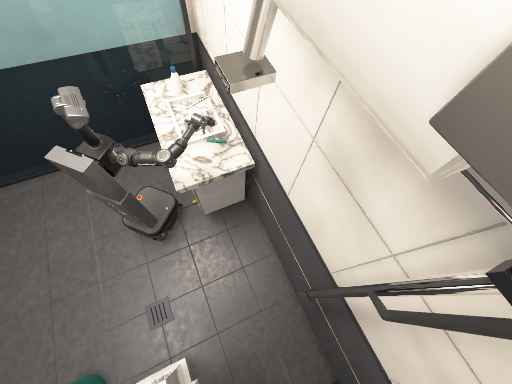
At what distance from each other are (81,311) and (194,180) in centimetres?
155.0

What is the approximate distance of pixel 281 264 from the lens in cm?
215.3

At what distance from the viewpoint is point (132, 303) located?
1.937 metres

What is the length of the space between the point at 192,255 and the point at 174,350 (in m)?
0.754

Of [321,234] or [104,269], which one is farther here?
[104,269]

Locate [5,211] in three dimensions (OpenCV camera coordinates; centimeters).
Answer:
(-247.9, 19.3, 221.1)

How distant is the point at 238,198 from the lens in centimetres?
226.7

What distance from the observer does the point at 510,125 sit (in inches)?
3.56

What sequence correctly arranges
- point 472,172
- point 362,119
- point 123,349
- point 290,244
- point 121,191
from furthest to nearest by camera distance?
1. point 123,349
2. point 290,244
3. point 121,191
4. point 362,119
5. point 472,172

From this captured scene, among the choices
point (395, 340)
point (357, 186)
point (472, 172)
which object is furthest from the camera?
point (395, 340)

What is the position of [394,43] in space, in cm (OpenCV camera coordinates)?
(8.6, -9.3, 13.9)

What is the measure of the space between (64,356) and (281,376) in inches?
67.53

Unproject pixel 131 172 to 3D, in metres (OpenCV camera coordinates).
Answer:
(-1.384, -0.217, 2.483)

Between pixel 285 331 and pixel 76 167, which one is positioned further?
pixel 285 331

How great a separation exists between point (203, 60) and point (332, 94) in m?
1.893

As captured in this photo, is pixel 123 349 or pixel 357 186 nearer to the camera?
pixel 357 186

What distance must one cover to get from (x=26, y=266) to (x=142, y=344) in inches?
50.84

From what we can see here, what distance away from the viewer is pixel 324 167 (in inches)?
34.13

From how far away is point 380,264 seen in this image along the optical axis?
29.96 inches

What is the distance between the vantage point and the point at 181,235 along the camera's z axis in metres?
2.216

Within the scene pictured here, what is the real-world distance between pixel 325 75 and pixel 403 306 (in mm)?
778

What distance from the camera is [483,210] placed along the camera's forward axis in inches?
16.57

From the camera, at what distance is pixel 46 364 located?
1725 mm
